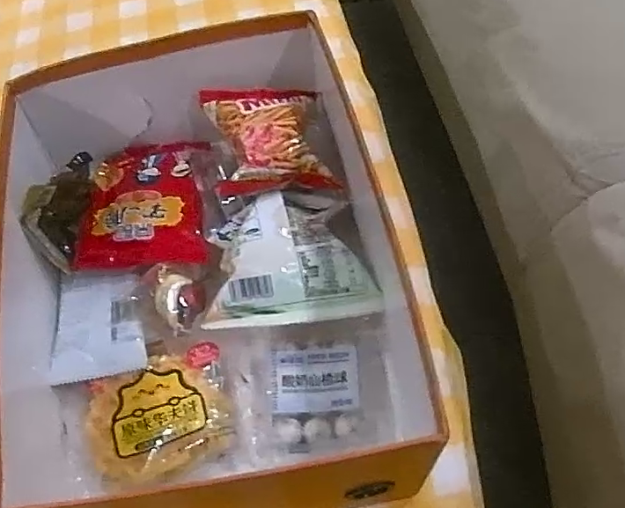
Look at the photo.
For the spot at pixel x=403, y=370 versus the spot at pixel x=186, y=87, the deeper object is the spot at pixel x=186, y=87.
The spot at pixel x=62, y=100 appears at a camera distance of 0.445 meters.
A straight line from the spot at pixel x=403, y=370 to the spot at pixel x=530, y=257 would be 0.331 meters long.
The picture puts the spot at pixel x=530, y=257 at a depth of 0.641 meters.
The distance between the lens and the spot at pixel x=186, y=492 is 0.275 meters.
